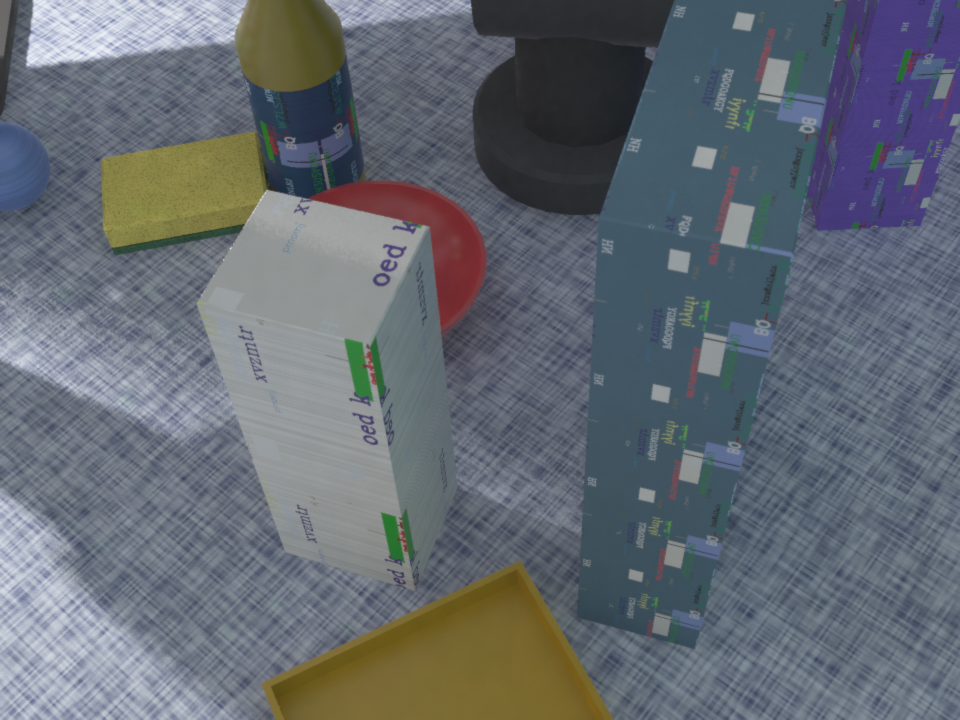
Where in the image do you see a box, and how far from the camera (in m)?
(694, 297), 0.387 m

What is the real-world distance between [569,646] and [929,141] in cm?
36.0

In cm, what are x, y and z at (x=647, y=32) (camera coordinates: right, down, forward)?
(9.3, -18.2, 66.7)

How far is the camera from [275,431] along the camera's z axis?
1.730 feet

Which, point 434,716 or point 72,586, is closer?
point 434,716

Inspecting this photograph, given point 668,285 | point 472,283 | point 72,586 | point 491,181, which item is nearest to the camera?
point 668,285

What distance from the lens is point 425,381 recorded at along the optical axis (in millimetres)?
536

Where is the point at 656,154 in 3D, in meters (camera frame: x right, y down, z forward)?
(0.057, -0.066, 0.387)

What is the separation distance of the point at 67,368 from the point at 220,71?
271mm

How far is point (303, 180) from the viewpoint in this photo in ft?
2.453

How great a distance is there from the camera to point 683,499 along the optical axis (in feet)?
1.587

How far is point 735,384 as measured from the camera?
0.415 m

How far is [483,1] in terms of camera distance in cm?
66.3

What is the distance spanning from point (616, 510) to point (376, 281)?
141 millimetres

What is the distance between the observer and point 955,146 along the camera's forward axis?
79.0 cm

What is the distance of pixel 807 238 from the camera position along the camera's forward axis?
29.41 inches

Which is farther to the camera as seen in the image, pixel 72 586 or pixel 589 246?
pixel 589 246

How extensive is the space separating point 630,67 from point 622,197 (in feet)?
1.201
